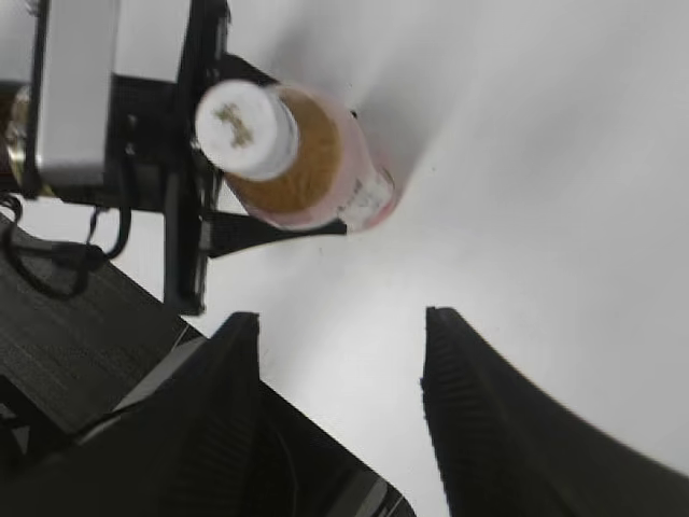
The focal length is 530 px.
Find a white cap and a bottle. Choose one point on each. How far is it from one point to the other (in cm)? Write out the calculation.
White cap: at (248, 131), depth: about 17.8 cm
Bottle: at (291, 151), depth: about 19.6 cm
Difference across the image: about 1.3 cm
Depth difference = 19.6 - 17.8 = 1.8 cm
Distance = sqrt(difference across the image^2 + depth difference^2) = sqrt(1.3^2 + 1.8^2) = 2.2 cm
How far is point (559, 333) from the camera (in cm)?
36.5
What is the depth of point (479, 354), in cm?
9.5
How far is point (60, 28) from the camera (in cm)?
19.3
